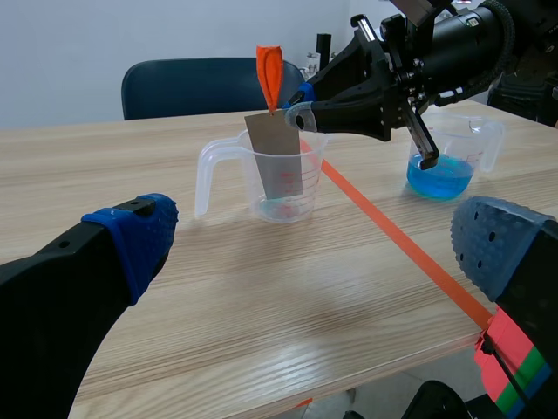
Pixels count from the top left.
> Can the camera see the table right now?
Yes
